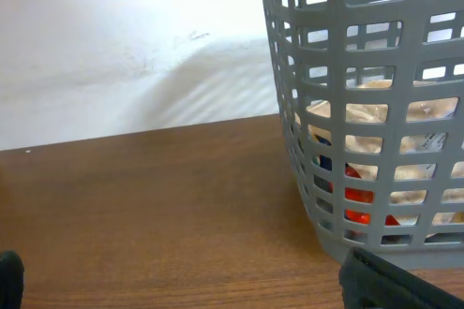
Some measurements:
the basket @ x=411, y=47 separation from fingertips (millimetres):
153
